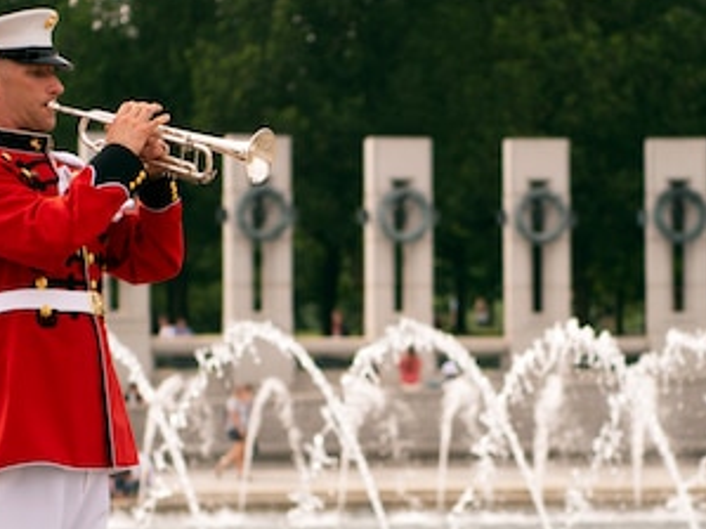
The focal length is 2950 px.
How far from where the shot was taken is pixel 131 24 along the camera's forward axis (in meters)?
58.4

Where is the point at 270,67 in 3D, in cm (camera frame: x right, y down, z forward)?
(-144, -343, 5151)

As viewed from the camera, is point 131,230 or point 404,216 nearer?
point 131,230

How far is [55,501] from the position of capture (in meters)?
7.21

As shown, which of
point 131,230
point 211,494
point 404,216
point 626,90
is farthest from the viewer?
point 626,90

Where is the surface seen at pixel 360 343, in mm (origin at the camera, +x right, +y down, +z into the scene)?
(99, 1097, 40912)

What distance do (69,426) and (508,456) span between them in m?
31.6

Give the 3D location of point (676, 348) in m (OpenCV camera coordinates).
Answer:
(4.37, 1.13, 39.77)

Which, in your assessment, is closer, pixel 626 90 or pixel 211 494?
pixel 211 494

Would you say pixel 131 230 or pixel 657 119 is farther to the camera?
pixel 657 119

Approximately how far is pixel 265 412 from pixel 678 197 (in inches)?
267

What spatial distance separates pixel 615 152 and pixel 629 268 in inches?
164

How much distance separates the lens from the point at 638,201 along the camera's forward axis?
51805 mm

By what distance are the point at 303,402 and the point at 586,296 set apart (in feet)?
55.4

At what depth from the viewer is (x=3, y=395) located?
23.5ft

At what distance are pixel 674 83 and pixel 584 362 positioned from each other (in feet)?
34.7

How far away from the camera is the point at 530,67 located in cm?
5189

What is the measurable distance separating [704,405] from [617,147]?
11.6m

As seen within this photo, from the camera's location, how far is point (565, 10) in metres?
52.5

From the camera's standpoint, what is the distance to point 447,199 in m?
52.2

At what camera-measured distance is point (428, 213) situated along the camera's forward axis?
134 ft

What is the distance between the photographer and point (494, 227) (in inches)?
2131

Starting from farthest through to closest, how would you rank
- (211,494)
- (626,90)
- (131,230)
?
(626,90) > (211,494) > (131,230)
